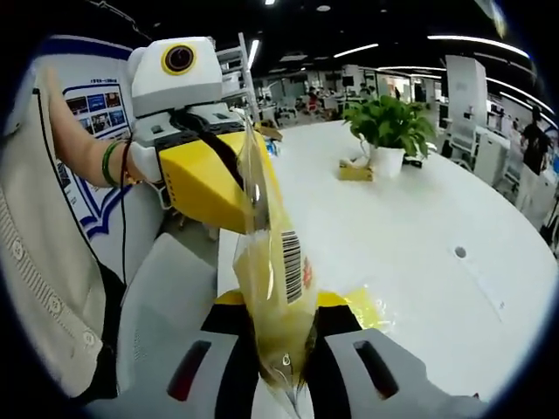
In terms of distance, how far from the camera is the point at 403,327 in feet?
0.735

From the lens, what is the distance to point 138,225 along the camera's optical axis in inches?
58.70

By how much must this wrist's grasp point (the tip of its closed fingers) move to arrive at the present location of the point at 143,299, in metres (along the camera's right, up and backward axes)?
(-0.253, -0.110, -0.098)

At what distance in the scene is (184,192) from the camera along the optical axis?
6.3cm

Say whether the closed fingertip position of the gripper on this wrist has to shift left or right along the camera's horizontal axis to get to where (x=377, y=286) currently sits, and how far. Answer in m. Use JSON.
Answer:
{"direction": "right", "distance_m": 0.187}

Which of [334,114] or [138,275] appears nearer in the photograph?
[138,275]

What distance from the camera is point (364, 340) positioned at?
0.052 meters

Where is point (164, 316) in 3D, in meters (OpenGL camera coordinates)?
(-0.212, -0.201, -0.241)

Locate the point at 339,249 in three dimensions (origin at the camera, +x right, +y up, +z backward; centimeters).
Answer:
(14.1, -10.4, -42.2)

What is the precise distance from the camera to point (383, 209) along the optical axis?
503mm

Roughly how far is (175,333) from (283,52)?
6358 millimetres

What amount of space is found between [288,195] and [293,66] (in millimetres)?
6134

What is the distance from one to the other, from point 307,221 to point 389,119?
1.486ft

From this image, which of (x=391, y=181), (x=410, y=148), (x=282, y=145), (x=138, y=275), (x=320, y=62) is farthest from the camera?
(x=320, y=62)

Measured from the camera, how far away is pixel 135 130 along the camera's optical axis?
3.33 inches

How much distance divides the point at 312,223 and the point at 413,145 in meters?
0.462

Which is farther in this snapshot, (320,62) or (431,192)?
(320,62)

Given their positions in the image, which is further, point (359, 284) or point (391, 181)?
point (391, 181)

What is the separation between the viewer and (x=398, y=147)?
54.7 cm

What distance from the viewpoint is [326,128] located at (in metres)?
1.473

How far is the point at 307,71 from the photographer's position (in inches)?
190.03

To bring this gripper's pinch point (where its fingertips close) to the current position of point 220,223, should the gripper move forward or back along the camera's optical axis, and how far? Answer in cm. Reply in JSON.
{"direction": "back", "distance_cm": 6.6}

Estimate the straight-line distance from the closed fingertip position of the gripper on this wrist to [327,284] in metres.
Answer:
0.262

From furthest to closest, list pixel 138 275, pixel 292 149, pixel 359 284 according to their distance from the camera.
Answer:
pixel 292 149 → pixel 359 284 → pixel 138 275

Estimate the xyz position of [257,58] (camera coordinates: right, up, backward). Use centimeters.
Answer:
(-75.5, 469.8, -440.9)

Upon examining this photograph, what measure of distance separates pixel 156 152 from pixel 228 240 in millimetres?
471

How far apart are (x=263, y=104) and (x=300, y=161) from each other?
18.340 ft
